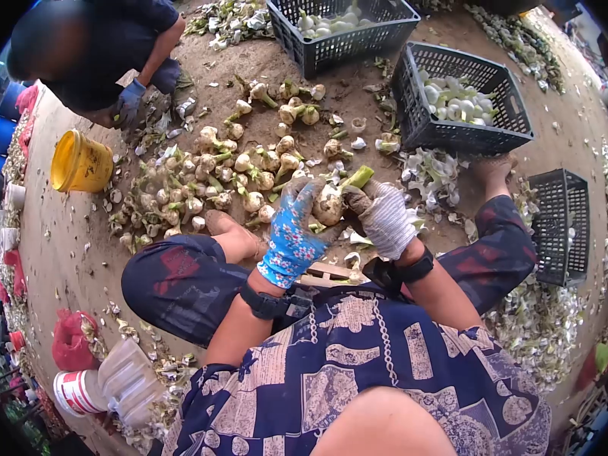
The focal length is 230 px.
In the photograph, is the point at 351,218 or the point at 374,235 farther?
the point at 351,218

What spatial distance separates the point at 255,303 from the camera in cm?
30.2

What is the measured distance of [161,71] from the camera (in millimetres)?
526

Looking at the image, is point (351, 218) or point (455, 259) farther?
point (455, 259)

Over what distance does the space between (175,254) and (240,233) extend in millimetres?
289

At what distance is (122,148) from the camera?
77.8cm

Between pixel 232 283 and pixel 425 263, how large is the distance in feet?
0.973

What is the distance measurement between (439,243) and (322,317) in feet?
1.851

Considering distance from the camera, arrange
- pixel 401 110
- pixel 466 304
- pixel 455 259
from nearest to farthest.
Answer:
pixel 466 304 → pixel 455 259 → pixel 401 110

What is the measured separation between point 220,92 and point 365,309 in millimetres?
850

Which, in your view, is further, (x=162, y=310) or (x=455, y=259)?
(x=455, y=259)

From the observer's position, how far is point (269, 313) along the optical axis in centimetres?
30.8

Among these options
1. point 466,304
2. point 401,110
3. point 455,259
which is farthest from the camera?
point 401,110

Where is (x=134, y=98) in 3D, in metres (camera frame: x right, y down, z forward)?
(-0.495, -0.377, 0.467)

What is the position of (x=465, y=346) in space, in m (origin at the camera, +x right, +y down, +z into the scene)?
(0.182, 0.134, 0.192)

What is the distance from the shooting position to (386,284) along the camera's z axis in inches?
12.91

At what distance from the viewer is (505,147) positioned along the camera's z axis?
1.807 ft

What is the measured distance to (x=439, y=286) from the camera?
0.280 meters

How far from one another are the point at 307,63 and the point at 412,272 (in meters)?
0.673

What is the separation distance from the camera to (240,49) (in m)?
0.718

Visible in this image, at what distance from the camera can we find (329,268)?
67.3cm

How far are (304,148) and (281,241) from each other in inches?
19.30

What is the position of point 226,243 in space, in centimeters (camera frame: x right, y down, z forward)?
(-17.5, 3.4, 50.5)
